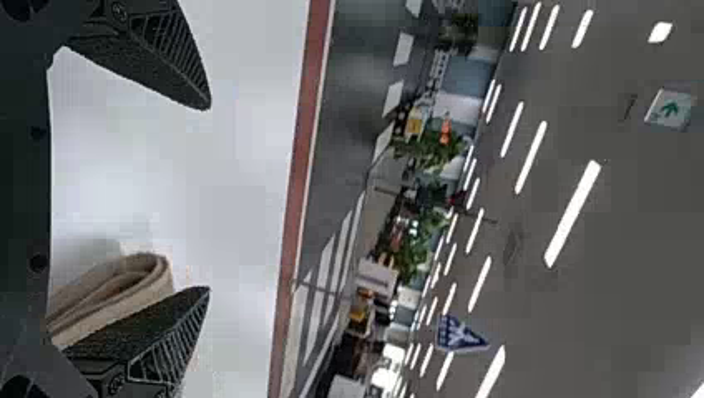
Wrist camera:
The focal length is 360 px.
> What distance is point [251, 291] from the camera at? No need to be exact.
approximately 0.6 metres
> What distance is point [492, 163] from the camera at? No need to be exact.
approximately 9.2 metres
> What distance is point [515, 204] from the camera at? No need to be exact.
approximately 6.3 metres
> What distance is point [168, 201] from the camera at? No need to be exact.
approximately 0.3 metres
